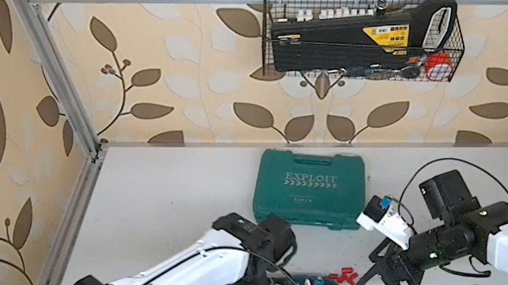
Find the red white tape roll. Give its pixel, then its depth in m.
(439, 65), 0.875 m
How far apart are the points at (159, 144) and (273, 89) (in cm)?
35.2
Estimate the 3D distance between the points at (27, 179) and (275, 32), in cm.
60.0
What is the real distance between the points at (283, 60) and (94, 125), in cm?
60.9
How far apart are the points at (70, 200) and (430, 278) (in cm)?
88.4
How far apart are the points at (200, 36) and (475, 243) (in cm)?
70.8
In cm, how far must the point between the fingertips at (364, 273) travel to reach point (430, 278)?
11.7
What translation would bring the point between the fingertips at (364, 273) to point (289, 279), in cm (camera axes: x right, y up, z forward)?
-13.1, 0.3, -7.6
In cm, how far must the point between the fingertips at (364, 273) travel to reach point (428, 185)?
19.9
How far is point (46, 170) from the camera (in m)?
1.070
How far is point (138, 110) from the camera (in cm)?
118.5
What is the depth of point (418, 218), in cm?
74.9
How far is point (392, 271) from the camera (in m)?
0.741
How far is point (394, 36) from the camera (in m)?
0.843
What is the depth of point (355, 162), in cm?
114.2
